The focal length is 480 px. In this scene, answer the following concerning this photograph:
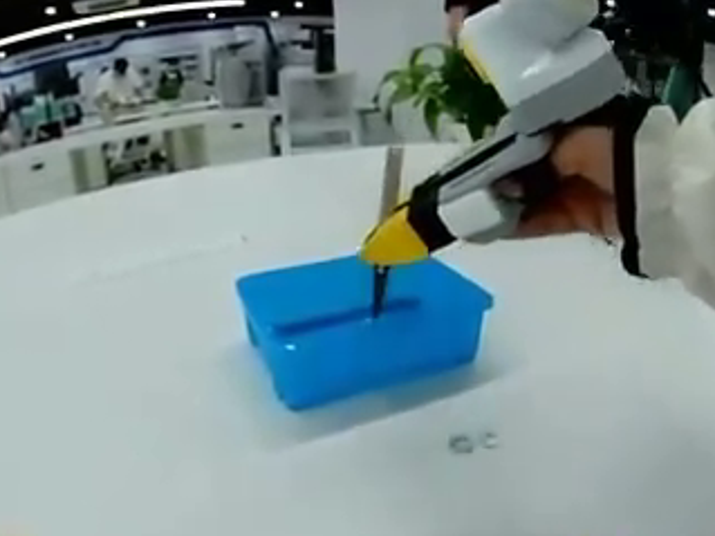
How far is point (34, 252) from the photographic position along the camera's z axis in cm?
61.1

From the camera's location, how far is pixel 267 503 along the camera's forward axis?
0.750 ft

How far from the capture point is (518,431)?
0.281 meters

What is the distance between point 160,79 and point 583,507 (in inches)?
216.59

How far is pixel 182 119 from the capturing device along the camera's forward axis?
102.70 inches

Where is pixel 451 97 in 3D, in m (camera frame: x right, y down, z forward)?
(0.156, -0.278, 0.729)

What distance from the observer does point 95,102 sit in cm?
442.0

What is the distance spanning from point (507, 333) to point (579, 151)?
214 mm

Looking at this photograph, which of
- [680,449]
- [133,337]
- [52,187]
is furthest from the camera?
[52,187]

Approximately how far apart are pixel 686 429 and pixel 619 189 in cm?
19.7

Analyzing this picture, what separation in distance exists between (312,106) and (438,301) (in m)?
2.713

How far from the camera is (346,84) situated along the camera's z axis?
2941 millimetres

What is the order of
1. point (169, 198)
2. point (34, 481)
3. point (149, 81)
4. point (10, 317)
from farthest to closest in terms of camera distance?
1. point (149, 81)
2. point (169, 198)
3. point (10, 317)
4. point (34, 481)

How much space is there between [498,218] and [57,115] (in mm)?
5575

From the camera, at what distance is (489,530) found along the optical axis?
8.35 inches

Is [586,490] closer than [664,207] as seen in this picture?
No

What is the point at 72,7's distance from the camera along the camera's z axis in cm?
420.4

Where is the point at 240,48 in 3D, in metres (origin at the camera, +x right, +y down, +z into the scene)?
(-1.250, -2.531, 4.868)

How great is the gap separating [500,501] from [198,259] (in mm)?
442

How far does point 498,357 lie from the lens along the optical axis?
1.173 feet

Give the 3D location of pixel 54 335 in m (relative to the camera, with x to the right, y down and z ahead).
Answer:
(-0.291, 0.059, 0.387)

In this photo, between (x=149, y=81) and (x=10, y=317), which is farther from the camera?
(x=149, y=81)

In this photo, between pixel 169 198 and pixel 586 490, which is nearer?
pixel 586 490
